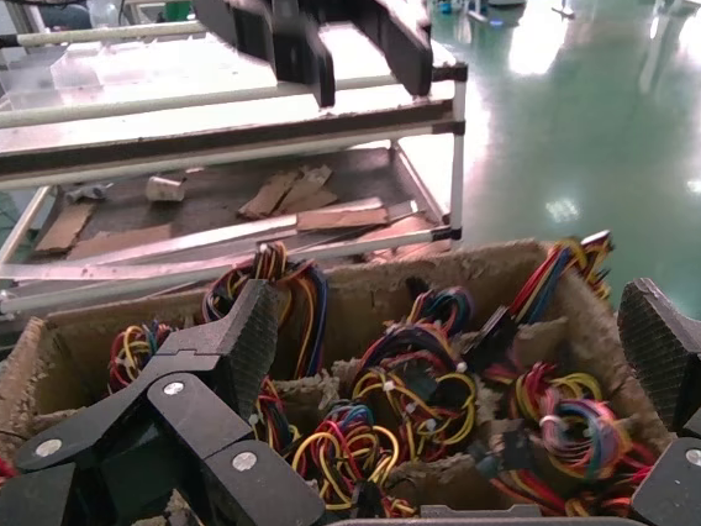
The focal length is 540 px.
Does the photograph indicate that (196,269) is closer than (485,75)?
Yes

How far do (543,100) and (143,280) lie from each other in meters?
2.978

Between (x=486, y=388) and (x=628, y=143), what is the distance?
289.2cm

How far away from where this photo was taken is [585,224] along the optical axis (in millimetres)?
2169

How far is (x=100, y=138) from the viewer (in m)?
1.056

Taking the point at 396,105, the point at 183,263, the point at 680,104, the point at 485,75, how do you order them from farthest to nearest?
the point at 485,75
the point at 680,104
the point at 183,263
the point at 396,105

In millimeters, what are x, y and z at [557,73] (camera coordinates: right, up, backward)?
(1538, 1411, -3857)

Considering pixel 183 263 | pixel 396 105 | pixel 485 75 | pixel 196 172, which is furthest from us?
pixel 485 75

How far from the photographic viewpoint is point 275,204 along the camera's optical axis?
1547 millimetres

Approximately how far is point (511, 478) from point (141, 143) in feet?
3.166

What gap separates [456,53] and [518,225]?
2.835 metres

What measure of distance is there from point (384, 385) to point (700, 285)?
6.199ft

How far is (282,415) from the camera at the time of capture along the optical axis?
1.104 ft

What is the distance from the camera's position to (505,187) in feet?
8.155

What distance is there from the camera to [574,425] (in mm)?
307

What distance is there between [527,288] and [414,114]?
770 mm

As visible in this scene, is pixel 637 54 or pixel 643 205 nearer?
pixel 643 205

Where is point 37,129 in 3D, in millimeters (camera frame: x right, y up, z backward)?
(-601, 259, -1110)

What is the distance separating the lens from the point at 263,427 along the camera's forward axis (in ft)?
1.096

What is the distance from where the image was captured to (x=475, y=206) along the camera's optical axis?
2362 millimetres

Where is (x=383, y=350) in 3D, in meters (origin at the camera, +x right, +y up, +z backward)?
(0.022, -0.057, -0.351)

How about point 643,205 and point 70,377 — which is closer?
point 70,377

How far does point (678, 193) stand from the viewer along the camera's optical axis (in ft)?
7.563
